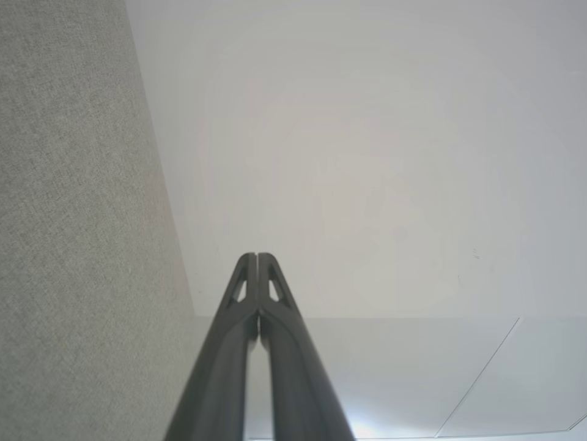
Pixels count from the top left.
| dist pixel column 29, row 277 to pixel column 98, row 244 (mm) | 64 |
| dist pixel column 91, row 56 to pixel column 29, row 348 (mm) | 202 |
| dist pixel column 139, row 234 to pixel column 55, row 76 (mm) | 156 |
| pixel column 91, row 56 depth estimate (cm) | 20.4 |
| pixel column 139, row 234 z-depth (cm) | 28.2 |
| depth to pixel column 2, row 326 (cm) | 13.2 |
